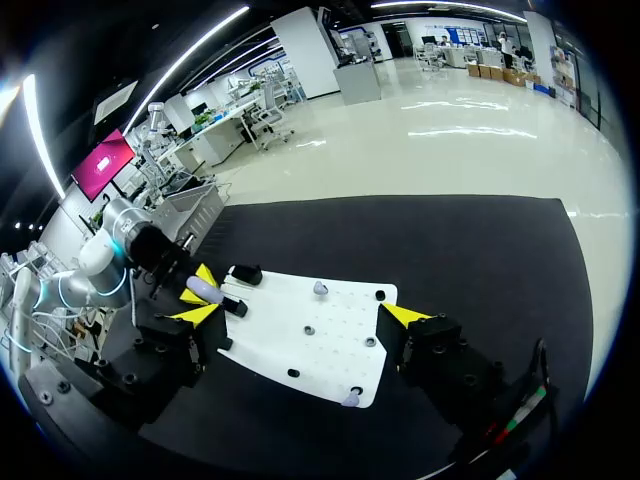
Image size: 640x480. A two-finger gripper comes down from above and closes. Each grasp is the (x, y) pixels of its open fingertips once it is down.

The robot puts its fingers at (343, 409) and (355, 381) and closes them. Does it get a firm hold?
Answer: Yes

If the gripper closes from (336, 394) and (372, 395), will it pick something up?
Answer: Yes

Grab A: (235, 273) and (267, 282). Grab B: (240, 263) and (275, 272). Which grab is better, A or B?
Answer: A

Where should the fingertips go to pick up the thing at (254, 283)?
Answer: [[232, 279], [268, 280]]

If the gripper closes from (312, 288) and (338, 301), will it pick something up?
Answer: Yes

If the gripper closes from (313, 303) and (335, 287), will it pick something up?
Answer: Yes

